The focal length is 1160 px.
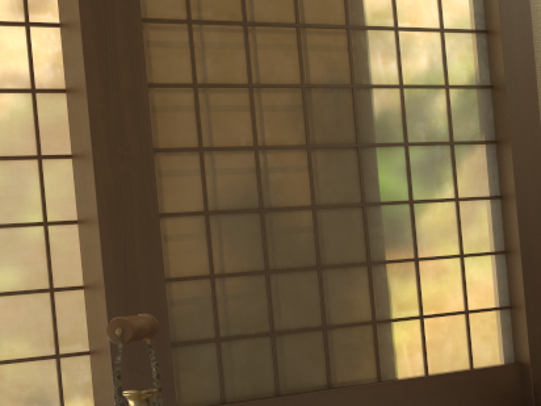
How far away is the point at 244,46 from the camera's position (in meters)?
4.76

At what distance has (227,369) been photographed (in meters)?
4.55

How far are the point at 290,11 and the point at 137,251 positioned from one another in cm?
127

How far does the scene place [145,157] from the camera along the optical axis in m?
4.36

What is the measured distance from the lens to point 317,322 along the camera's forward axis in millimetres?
4803

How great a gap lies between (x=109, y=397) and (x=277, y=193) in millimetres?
1120

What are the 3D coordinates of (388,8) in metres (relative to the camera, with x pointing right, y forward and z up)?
(0.50, 5.18, 0.83)

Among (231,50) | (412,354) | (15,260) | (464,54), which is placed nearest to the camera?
(15,260)

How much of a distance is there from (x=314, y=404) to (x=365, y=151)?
1.10m

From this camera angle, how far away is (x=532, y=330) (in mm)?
5304

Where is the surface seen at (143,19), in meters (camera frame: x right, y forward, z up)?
(-0.49, 4.52, 0.70)

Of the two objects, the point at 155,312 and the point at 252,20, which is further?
the point at 252,20

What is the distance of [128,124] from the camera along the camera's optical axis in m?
4.33

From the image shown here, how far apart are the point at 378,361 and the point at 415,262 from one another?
1.56 feet

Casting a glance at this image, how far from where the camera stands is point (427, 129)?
5.22m

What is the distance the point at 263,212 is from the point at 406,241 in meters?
0.73

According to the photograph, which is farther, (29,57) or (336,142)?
(336,142)

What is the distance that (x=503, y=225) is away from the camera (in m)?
5.40

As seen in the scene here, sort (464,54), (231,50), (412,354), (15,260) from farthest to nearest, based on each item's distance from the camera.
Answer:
1. (464,54)
2. (412,354)
3. (231,50)
4. (15,260)

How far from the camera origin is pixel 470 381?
5.14m

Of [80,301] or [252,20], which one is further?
[252,20]

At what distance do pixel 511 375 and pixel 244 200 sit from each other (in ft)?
5.03

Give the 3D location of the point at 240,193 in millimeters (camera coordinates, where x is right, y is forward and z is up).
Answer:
(-119, 4674, 35)
